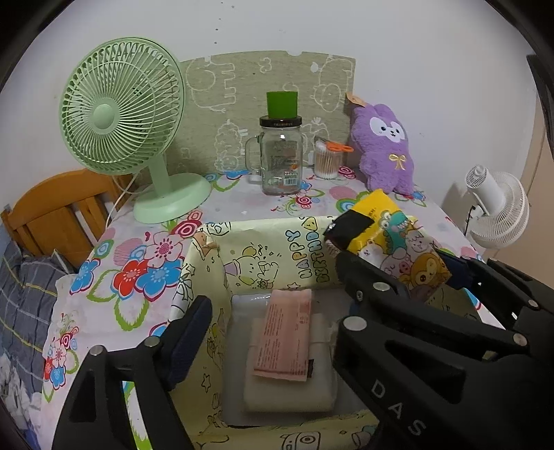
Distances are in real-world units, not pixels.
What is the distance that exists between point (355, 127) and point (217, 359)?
46.3cm

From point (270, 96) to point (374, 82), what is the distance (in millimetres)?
288

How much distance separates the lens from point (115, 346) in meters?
0.166

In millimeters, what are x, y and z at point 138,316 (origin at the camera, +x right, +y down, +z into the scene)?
(-165, 88, 199)

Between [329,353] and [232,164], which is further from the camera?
[232,164]

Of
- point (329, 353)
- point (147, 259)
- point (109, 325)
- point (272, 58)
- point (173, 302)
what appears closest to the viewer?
point (173, 302)

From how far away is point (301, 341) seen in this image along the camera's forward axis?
0.150 metres

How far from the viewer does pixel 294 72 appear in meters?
0.345

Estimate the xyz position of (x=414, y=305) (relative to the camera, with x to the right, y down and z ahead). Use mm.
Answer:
(48, 23, 63)

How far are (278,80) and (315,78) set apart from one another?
0.268 ft

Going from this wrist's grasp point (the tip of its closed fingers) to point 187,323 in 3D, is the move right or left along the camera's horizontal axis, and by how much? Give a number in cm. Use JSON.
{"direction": "left", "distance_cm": 3.9}

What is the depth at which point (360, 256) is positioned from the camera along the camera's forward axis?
0.110 metres

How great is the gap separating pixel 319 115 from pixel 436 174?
1.472 feet

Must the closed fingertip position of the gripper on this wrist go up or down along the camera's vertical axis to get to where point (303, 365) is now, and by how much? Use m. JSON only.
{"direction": "down", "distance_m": 0.054}

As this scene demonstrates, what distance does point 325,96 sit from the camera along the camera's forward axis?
1.267ft

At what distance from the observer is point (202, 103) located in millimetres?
367

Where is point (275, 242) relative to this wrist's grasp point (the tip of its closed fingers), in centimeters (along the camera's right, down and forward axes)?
(-0.3, -3.4, 3.9)

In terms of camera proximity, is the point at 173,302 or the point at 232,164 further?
the point at 232,164

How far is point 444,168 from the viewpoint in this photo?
522mm

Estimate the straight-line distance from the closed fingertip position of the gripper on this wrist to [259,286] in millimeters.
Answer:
73

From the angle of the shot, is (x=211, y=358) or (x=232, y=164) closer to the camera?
(x=211, y=358)

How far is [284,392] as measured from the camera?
124 mm

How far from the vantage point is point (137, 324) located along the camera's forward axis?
0.191m

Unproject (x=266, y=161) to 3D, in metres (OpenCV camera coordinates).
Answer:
(-0.022, -0.137, 0.344)

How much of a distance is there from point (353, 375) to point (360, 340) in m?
0.014

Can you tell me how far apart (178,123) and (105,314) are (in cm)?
27.6

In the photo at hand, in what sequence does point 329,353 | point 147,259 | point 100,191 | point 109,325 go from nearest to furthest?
point 329,353 < point 109,325 < point 147,259 < point 100,191
